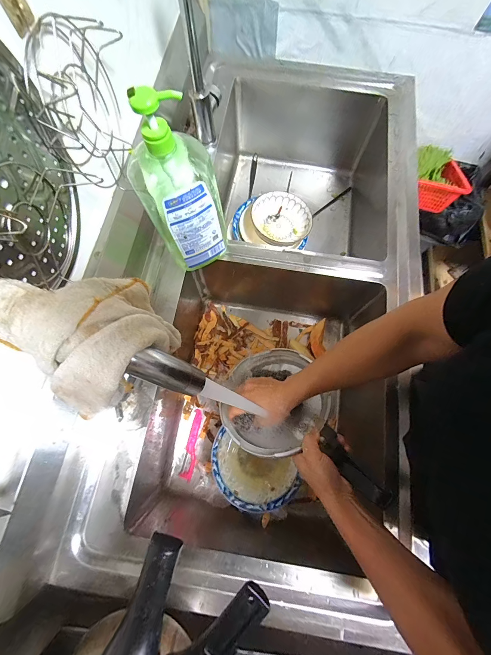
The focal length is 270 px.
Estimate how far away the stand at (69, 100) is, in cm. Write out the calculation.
Endpoints: (68, 14), (81, 185)
Physical size ≈ 23.7 cm
Size in the image = √((81 − 68)² + (185 − 14)²) = 171 px
Depth = focal length × physical size / size in the image = 270 × 23.7 / 171 = 37.4 cm
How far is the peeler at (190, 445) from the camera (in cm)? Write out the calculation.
Endpoints: (201, 409), (184, 480)
Physical size ≈ 18.5 cm
Size in the image = √((201 − 184)² + (480 − 409)²) = 73 px
Depth = focal length × physical size / size in the image = 270 × 18.5 / 73 = 68.4 cm
